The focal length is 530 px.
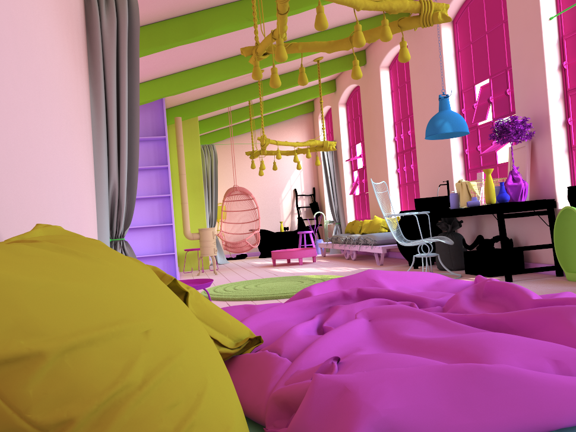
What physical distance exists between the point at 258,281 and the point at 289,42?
147 inches

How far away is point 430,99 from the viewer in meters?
8.09

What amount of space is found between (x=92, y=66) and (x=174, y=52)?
310 centimetres

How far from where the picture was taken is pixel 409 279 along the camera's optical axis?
2705 millimetres

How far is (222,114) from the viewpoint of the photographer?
39.1 feet

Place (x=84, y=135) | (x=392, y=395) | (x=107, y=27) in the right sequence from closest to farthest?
(x=392, y=395)
(x=84, y=135)
(x=107, y=27)

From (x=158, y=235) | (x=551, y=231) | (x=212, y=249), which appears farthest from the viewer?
(x=212, y=249)

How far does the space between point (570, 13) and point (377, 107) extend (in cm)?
476

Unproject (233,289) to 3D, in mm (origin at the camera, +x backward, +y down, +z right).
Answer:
(-6161, 867, -637)

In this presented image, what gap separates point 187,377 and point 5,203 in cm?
114

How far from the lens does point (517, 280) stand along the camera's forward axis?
544cm

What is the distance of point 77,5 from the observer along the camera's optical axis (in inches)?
143

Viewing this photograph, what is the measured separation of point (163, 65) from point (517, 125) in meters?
4.57

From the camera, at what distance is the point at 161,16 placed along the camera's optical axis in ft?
18.4

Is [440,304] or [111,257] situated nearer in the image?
[111,257]

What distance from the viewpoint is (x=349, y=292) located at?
223 cm

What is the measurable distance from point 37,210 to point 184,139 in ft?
28.7

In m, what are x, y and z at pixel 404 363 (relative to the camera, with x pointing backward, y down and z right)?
(-1.24, 0.35, 0.27)

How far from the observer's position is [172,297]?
3.93 ft

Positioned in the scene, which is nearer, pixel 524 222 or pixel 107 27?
pixel 107 27

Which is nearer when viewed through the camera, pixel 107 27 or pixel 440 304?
pixel 440 304

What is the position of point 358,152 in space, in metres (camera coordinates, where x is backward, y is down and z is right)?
(-12.51, -1.51, 1.68)

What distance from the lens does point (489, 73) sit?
6.92 meters
